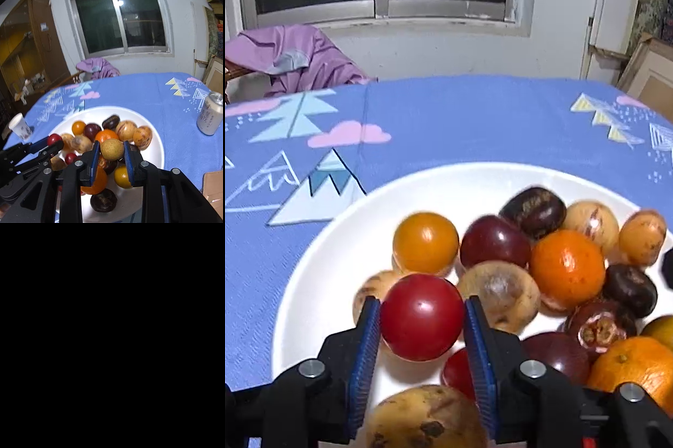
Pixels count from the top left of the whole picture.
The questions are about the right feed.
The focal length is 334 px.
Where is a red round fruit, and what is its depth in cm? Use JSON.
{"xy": [422, 317], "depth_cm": 10.8}
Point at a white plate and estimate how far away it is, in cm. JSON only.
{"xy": [329, 258], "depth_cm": 17.8}
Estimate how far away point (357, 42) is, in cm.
110.3
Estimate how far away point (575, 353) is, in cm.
12.2
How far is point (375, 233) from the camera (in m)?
0.203
